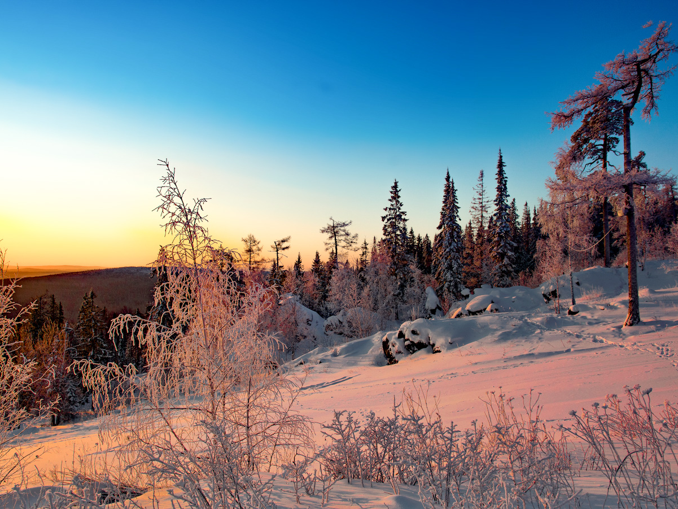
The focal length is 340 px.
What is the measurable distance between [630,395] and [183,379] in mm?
5109

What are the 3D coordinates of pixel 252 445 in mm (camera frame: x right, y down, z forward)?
(-961, 2142, 3898)

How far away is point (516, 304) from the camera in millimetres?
20800

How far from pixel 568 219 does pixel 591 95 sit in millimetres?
6587

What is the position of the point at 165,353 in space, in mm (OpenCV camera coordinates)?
(-1976, 1145, 4045)

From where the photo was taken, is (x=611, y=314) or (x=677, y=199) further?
(x=677, y=199)

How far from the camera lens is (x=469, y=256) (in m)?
34.6

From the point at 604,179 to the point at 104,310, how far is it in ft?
148

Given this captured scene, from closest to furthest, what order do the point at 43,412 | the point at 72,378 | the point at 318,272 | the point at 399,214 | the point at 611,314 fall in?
the point at 43,412 < the point at 611,314 < the point at 72,378 < the point at 399,214 < the point at 318,272

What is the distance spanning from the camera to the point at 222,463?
9.52 ft

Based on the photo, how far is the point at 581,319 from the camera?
13.0 m

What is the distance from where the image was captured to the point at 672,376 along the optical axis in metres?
6.72

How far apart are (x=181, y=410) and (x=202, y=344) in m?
0.78

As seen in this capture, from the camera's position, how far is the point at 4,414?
496cm

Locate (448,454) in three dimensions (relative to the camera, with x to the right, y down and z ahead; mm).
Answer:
(1018, 1846, 3117)

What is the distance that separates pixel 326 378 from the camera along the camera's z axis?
1411cm

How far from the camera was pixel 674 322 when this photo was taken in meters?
10.6

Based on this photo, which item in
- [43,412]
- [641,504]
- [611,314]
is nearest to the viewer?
[641,504]

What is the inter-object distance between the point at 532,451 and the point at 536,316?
13422 mm

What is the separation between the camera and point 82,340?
29615mm

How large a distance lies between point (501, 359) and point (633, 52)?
10.5 meters

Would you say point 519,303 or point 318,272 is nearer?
point 519,303

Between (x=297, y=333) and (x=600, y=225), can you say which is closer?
(x=297, y=333)
